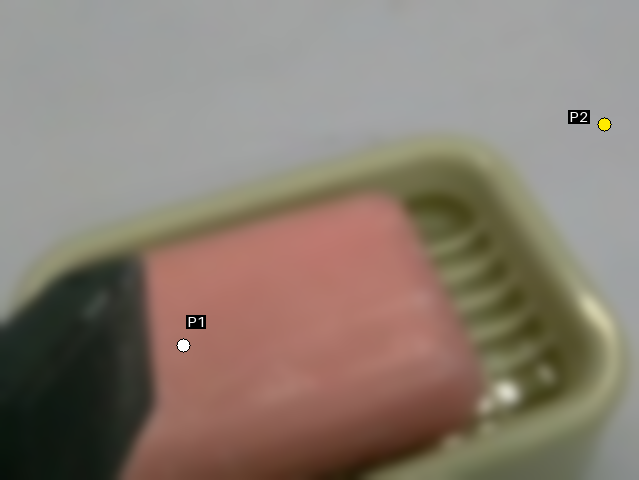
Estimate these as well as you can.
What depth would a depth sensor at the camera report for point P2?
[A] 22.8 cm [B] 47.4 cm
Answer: A
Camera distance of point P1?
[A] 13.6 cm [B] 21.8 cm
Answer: A
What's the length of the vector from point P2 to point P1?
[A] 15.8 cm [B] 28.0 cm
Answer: A
